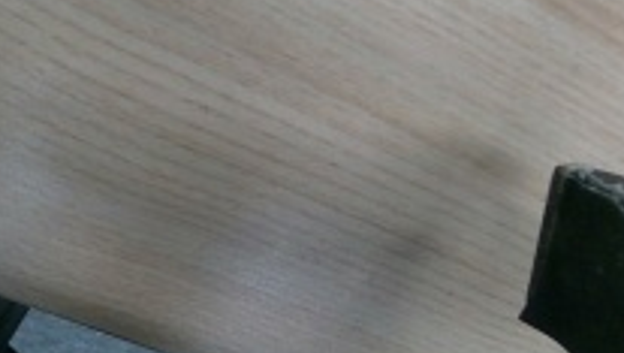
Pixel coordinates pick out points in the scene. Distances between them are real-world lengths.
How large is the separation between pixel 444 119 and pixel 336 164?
0.059 feet

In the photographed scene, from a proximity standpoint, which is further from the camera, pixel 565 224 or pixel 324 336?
pixel 324 336

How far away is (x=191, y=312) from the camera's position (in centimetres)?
11.4

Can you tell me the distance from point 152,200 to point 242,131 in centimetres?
1.9

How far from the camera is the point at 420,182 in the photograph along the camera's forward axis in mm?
112

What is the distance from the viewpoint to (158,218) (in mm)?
105

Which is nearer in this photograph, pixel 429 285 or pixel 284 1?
pixel 284 1

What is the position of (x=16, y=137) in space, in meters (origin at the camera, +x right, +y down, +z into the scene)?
(-0.045, -0.006, 0.094)

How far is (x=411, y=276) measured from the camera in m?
0.12

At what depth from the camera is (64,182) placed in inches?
3.88

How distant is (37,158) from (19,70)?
14mm

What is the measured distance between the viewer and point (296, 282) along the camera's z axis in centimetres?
11.6

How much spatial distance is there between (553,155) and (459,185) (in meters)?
0.01

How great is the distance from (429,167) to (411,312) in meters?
0.03

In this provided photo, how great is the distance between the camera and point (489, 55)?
10.5 cm

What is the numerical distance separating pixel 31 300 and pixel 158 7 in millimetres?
55

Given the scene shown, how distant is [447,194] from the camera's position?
0.11 metres

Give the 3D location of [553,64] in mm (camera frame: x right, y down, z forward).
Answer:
(35, -17, 108)

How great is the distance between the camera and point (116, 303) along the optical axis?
0.362ft

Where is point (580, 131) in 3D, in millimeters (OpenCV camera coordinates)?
(41, -7, 114)

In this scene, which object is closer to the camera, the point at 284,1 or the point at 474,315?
the point at 284,1
